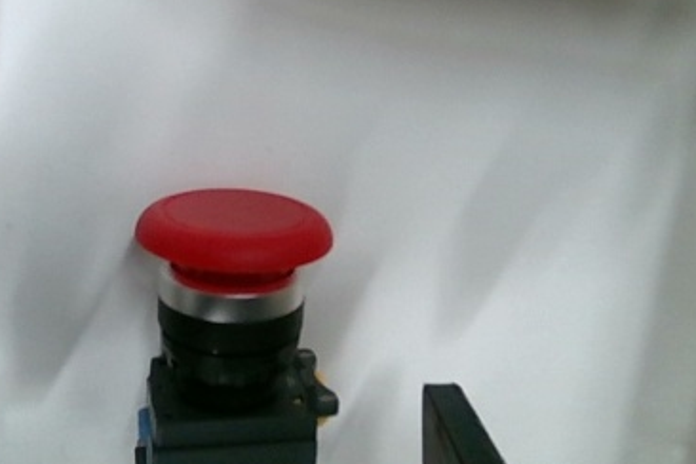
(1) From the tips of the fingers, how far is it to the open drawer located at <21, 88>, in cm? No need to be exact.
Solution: About 8 centimetres straight-line.
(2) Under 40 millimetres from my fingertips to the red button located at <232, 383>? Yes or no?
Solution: Yes
